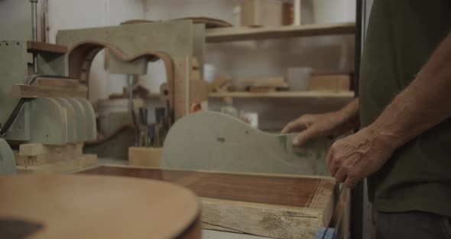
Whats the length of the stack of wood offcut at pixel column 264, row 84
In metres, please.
Best guess, 0.231 m.
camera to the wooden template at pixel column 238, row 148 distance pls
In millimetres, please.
1525 mm, roughly.
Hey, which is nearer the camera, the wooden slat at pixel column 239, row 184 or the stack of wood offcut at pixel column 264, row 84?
Looks like the wooden slat.
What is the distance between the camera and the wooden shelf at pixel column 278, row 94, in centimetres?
It's 248.6 cm away.
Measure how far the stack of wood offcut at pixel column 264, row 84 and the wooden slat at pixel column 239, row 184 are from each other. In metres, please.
That's roughly 1.257 m.
